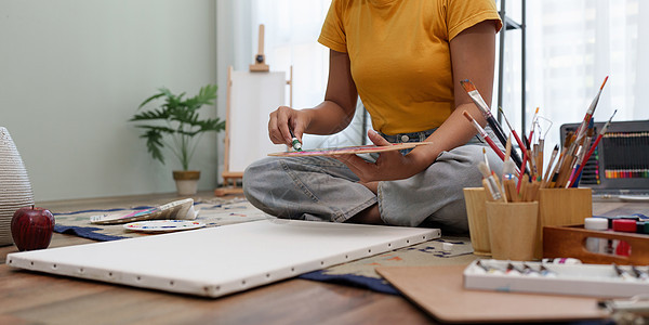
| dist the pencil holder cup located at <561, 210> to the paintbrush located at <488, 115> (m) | 0.21 |
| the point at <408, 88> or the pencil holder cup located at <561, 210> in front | pencil holder cup located at <561, 210> |
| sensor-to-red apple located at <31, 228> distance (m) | 1.60 |
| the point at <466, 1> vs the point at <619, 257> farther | point at <466, 1> |
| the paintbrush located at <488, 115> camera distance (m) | 1.53 |
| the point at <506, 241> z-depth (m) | 1.42 |
